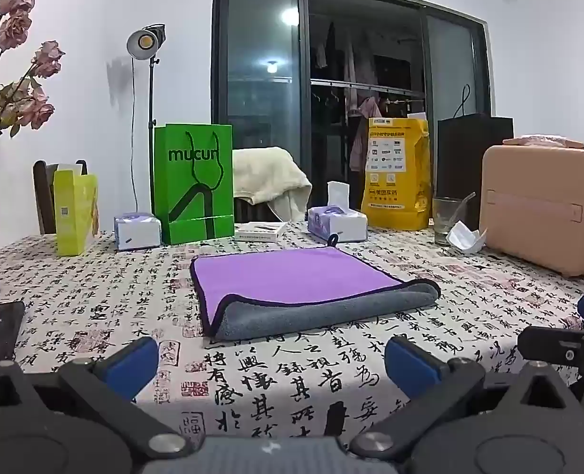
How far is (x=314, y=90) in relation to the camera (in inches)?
122.85

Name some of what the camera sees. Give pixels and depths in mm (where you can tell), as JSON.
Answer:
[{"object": "pink case", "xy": [550, 209], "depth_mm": 531}, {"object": "green bag", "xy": [193, 183], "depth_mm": 766}, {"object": "glass", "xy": [447, 213]}, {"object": "grey underside", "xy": [314, 315], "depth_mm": 371}]

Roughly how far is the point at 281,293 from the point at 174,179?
16.39 inches

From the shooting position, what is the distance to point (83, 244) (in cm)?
67.7

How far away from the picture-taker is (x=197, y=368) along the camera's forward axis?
0.285 meters

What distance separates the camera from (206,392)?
25.3 centimetres

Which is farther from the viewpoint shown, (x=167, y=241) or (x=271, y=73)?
(x=271, y=73)

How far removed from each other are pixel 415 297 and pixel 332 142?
3.246m

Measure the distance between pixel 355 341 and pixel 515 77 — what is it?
337.8 cm

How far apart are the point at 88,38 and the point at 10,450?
1806 mm

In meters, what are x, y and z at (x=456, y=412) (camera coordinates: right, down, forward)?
(0.040, 0.041, 0.071)

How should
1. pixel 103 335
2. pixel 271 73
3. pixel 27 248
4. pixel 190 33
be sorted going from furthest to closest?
pixel 271 73 > pixel 190 33 > pixel 27 248 > pixel 103 335

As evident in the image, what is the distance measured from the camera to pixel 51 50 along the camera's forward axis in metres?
0.526

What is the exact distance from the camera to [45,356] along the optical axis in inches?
10.69

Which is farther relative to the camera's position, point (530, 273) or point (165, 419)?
point (530, 273)

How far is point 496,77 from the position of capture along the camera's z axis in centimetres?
253.4

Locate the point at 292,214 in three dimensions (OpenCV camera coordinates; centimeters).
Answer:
(0.3, -11.0, 177.3)

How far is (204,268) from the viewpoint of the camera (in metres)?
0.560
